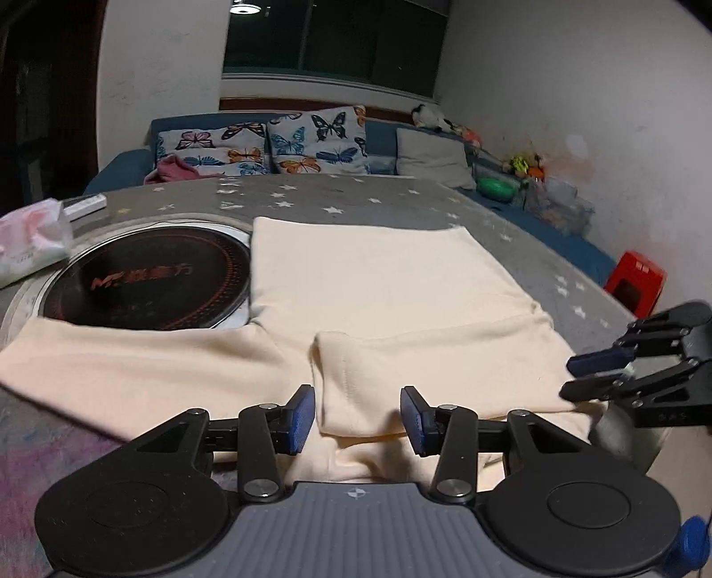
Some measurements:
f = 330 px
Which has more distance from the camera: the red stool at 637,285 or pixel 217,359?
The red stool at 637,285.

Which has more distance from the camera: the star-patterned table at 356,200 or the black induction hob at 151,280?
The star-patterned table.

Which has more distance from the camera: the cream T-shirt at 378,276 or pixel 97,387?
The cream T-shirt at 378,276.

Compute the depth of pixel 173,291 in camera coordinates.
About 26.0 centimetres.

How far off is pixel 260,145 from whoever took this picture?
About 159.0 centimetres.

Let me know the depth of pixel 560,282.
About 39.8 centimetres.

